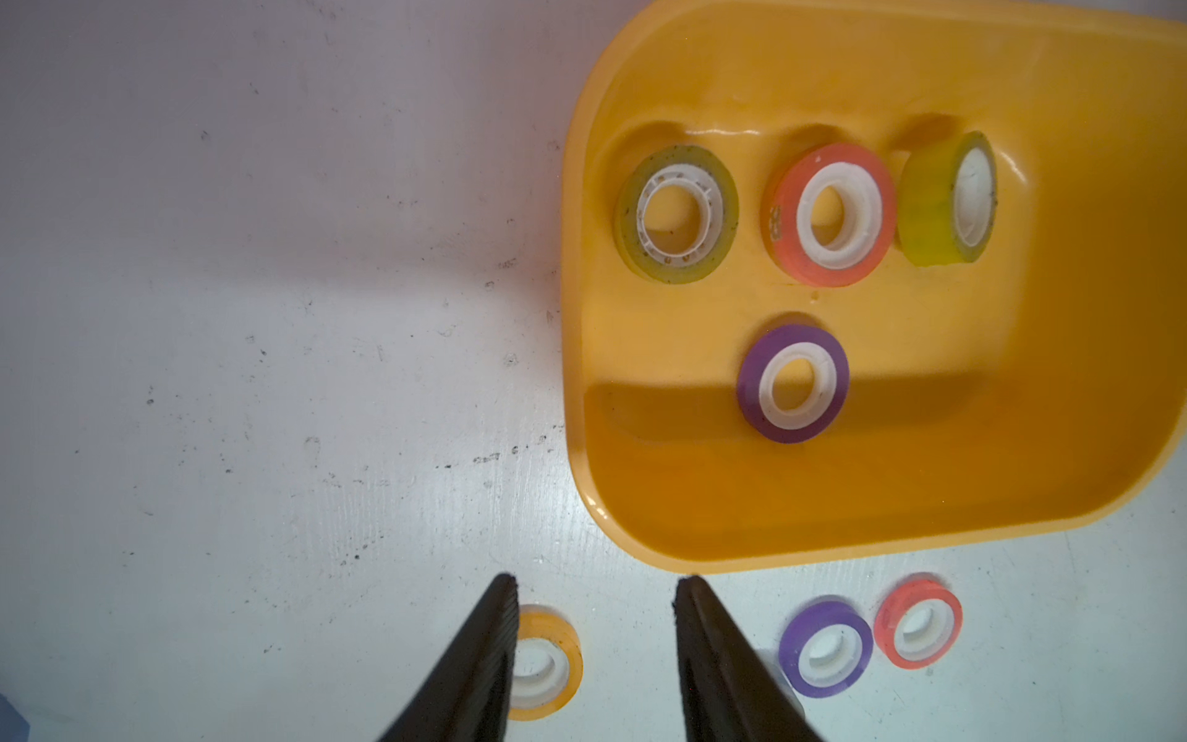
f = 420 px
**If this photo were rotated a quarter turn anticlockwise, which part would the salmon roll at (831, 216) end up in, bottom or top?
[A] top
[B] bottom**
A

**If you slide a card upward over the picture from the bottom, which of the salmon roll at (831, 216) or the purple roll at (793, 384) disappears sooner?
[A] the salmon roll
[B] the purple roll**
B

